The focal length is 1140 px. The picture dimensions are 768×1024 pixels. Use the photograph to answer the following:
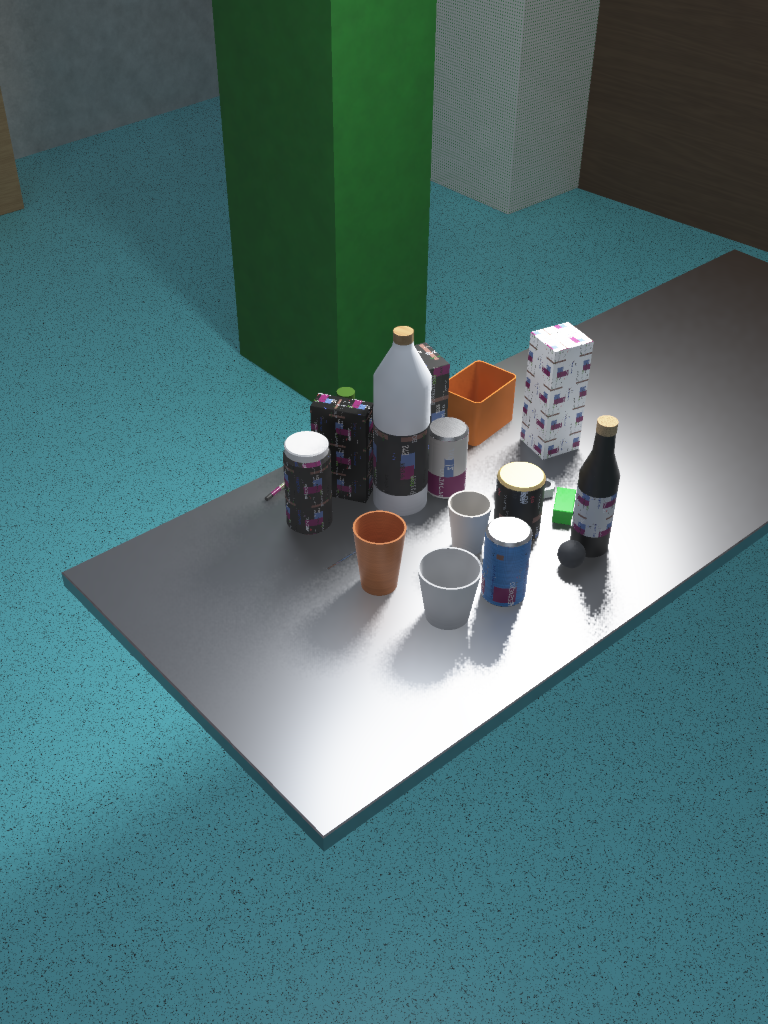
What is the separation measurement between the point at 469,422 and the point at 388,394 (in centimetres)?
30.2

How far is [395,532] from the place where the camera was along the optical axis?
1670 millimetres

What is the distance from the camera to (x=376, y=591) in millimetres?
1675

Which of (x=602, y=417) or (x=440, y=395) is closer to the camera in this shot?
(x=602, y=417)

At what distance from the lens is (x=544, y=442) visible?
1931mm

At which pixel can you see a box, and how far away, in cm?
(555,389), 187.0 cm

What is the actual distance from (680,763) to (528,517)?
0.90 m

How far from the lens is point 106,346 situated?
145.29 inches

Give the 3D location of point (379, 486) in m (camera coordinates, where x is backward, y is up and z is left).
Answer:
(-1.813, 0.040, 0.007)

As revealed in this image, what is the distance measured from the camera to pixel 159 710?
247.4 centimetres

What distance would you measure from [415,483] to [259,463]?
57.19 inches

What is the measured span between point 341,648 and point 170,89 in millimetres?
4454

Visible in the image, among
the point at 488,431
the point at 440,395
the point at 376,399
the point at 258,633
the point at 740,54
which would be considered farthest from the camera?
the point at 740,54

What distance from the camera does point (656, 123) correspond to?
4350 millimetres

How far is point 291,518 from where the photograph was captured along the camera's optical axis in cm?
177.8

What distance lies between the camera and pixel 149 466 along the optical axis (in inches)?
125.07

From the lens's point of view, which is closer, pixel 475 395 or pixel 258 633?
pixel 258 633

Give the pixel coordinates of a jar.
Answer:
[307,482]

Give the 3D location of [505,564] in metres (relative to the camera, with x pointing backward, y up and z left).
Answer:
(-1.609, -0.074, -0.171)
